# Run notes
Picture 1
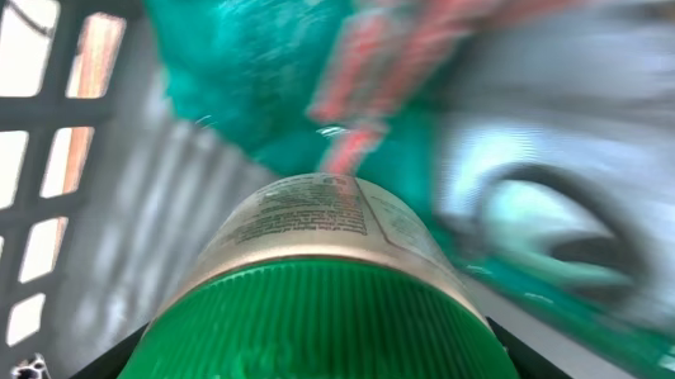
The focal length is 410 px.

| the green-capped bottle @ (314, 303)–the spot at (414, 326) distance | 15 mm |
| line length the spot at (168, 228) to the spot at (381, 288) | 111 mm |
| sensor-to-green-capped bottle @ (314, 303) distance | 60 mm |
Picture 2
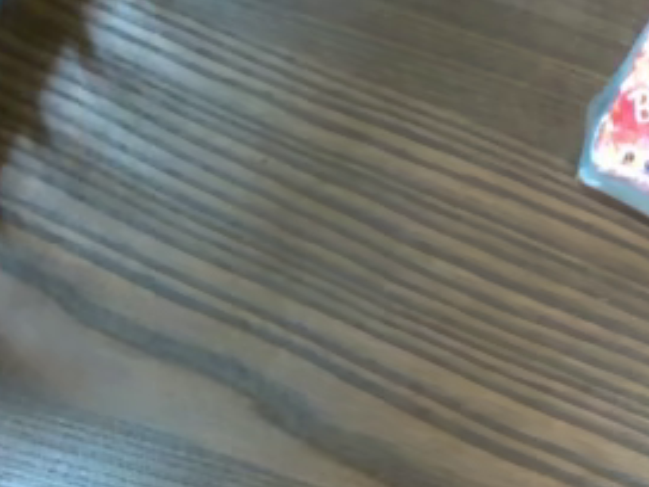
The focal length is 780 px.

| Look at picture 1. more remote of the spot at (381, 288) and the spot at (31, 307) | the spot at (31, 307) |
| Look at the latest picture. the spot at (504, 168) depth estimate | 295 mm |
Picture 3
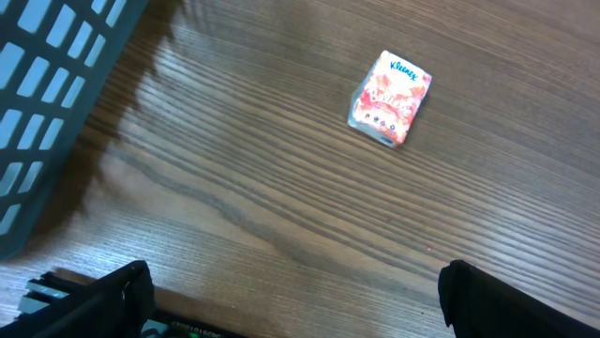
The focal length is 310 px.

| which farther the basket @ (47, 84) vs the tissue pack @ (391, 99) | the tissue pack |
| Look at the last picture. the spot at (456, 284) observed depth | 91 mm |
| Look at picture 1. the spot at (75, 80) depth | 113 mm |
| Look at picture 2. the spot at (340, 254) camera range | 299 mm |
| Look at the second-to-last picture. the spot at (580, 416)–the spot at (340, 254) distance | 112 mm |
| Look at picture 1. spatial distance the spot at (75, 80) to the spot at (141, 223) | 59 mm |
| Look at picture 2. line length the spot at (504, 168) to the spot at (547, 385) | 86 mm |
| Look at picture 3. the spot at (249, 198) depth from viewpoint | 293 mm |
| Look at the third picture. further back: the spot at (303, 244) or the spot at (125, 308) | the spot at (303, 244) |
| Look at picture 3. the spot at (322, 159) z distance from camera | 299 mm |
